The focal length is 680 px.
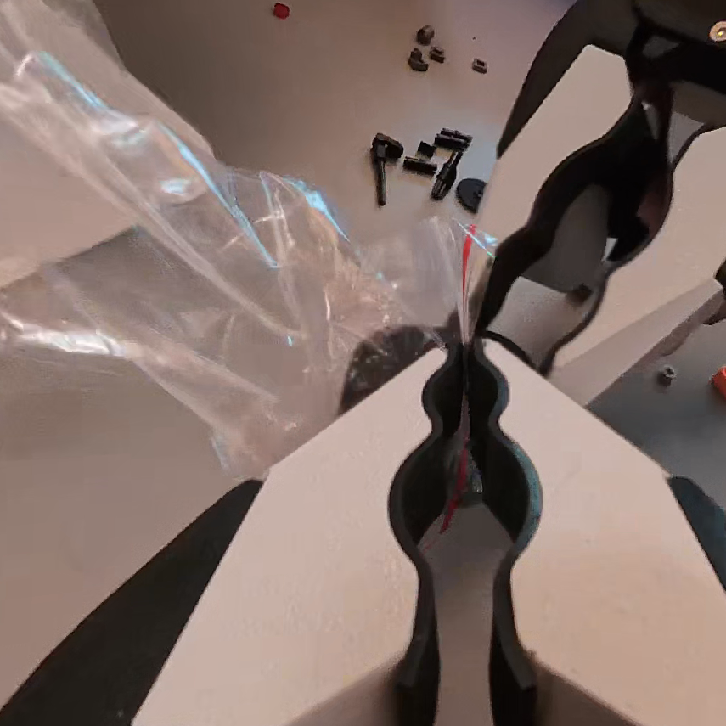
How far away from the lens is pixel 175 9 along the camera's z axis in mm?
360

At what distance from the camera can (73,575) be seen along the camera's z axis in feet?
0.647

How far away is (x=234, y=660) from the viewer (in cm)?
7.1

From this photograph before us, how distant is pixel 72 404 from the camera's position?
22.7 cm

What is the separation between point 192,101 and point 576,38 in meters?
0.187

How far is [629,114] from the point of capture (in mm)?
179

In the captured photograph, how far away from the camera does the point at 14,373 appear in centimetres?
22.8

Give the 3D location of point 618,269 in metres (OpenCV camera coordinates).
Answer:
(0.065, -0.023, 0.167)

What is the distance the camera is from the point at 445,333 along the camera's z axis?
14.1 centimetres

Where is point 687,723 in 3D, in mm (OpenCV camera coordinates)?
(30, 34, 58)

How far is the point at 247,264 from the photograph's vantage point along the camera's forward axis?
0.177 m

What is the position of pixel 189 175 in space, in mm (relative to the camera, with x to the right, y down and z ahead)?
(-67, -74, 300)

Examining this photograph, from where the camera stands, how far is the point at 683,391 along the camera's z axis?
0.304 meters
